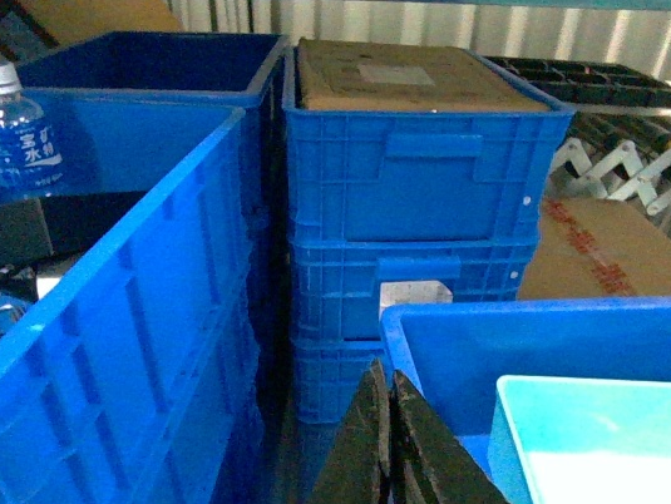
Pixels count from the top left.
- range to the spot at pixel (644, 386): 47 cm
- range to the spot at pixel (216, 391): 50 cm
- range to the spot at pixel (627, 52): 158 cm
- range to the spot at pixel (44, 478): 23 cm
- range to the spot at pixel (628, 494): 48 cm
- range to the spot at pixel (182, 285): 40 cm
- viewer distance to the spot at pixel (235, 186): 52 cm
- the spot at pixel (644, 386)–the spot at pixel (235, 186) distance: 44 cm
